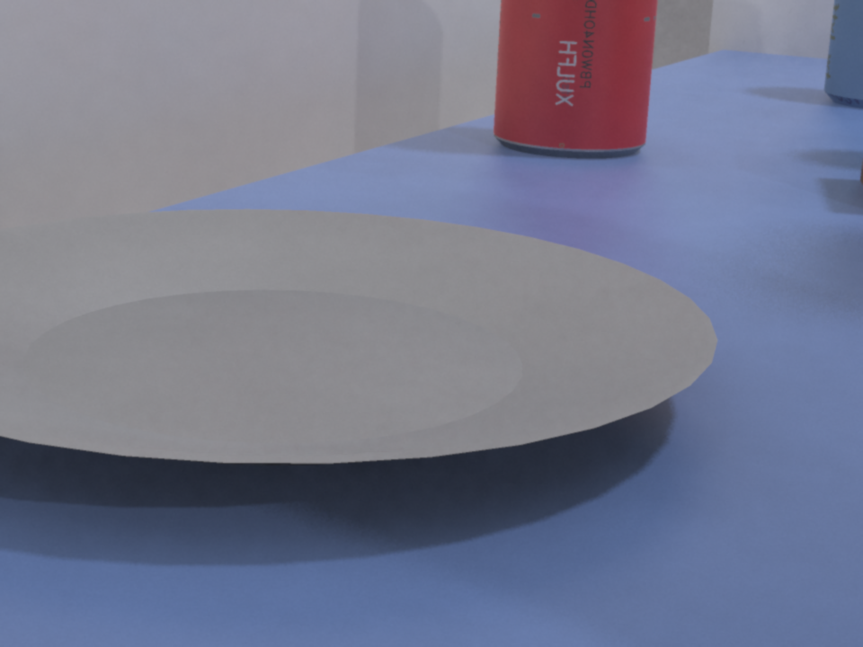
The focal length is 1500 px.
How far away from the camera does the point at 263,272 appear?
1.471ft

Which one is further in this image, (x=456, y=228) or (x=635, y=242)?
(x=635, y=242)

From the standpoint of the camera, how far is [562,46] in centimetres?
68.5

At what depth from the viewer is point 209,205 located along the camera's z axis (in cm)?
56.9

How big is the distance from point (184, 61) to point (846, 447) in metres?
0.437

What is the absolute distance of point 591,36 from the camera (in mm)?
683

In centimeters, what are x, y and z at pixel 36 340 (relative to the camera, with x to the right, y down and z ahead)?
(-10.1, 0.4, 38.5)

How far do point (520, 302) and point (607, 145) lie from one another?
29.5cm

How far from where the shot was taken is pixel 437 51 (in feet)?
3.081

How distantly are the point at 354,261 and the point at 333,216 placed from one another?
0.098 feet

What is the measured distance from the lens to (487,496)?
0.310 metres

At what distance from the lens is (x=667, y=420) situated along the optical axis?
359mm

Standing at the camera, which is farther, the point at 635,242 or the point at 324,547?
the point at 635,242

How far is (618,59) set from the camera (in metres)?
0.690

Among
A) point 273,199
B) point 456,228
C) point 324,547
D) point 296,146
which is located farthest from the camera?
point 296,146

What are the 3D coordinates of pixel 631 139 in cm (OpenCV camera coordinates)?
(9.4, -8.6, 70.8)

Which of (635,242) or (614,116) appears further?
(614,116)

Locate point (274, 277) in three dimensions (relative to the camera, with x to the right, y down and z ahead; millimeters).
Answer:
(-47, -14, 447)

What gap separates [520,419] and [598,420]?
0.87 inches

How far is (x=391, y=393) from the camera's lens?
0.358 m

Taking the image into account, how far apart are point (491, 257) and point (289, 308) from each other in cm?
6.5

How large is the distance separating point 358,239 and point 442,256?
0.096ft

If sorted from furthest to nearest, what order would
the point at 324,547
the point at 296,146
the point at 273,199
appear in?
the point at 296,146
the point at 273,199
the point at 324,547
